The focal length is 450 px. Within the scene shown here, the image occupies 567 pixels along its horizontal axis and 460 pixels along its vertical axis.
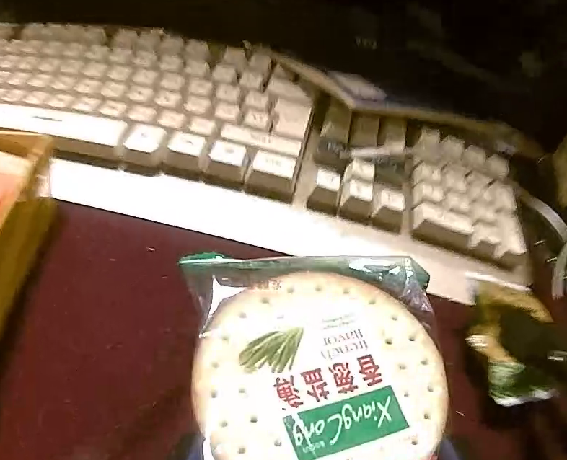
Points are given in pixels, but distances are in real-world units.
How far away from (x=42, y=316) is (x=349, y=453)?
0.136 m

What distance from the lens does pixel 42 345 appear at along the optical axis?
0.153 metres

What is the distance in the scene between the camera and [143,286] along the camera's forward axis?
186 millimetres

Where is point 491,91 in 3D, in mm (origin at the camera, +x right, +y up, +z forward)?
(153, 113, 304)

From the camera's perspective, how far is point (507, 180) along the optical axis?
0.906 feet

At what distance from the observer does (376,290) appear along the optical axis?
128 mm

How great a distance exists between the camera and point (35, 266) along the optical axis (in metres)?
0.181

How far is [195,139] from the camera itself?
233 millimetres

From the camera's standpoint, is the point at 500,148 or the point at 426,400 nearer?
the point at 426,400

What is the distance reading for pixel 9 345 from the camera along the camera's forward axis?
149 millimetres

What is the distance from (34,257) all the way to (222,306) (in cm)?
11.9

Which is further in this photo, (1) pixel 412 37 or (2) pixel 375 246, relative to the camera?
(1) pixel 412 37

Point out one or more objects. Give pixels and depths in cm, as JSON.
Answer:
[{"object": "round cracker pack", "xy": [319, 388], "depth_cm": 10.7}]

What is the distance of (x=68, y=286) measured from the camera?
17.7cm

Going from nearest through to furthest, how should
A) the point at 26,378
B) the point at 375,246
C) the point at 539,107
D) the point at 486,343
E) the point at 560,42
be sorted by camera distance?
the point at 26,378, the point at 486,343, the point at 375,246, the point at 560,42, the point at 539,107

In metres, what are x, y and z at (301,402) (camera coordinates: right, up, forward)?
(0.004, -0.042, 0.104)

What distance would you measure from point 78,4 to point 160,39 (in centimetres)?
8.1

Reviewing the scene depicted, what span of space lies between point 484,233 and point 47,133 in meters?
0.251
